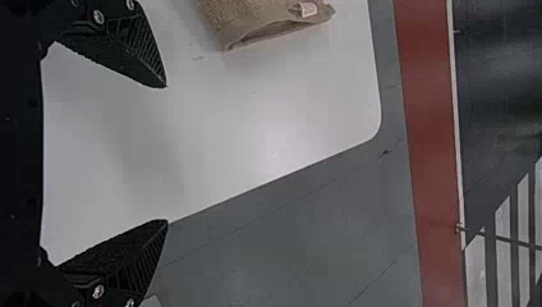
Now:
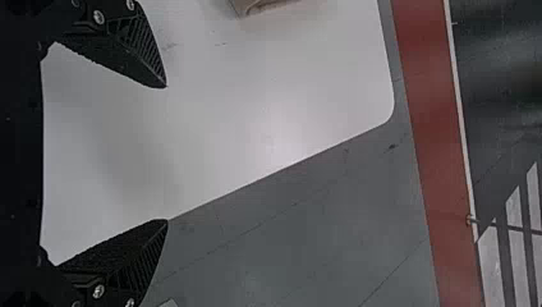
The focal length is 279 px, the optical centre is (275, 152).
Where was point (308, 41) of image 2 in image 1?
[295, 56]
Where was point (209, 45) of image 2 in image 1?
[188, 60]
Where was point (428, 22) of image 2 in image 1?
[431, 29]
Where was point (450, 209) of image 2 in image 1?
[440, 216]
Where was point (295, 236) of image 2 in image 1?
[284, 236]
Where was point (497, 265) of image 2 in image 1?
[483, 273]
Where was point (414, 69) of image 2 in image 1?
[413, 76]
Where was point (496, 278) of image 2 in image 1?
[481, 285]
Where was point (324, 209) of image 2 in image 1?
[313, 211]
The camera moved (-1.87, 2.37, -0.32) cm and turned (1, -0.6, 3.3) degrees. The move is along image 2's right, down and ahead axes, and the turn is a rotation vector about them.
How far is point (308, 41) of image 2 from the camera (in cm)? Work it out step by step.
Same point in image 1: (295, 56)
Lens distortion: small
Corrected for the turn = (295, 56) rotated by (-1, 0.6, -3.3) degrees = (292, 60)
Shift in y = 60 - 41 = 19 px
Pixels from centre = 60 - 152 = -92 px
Depth = (focal length * move down - pixels from centre * move ahead) / shift = (279 * 2.37 - (-92) * (-0.32)) / 19 = (661.23 - 29.44) / 19 = 631.79 / 19 = 33.3 cm
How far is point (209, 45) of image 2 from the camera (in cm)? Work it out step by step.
Same point in image 1: (188, 60)
Lens distortion: small
Corrected for the turn = (188, 60) rotated by (-1, 0.6, -3.3) degrees = (187, 71)
Shift in y = 71 - 45 = 26 px
Pixels from centre = 71 - 152 = -81 px
Depth = (focal length * move down - pixels from centre * move ahead) / shift = (279 * 2.37 - (-81) * (-0.32)) / 26 = (661.23 - 25.92) / 26 = 635.31 / 26 = 24.4 cm
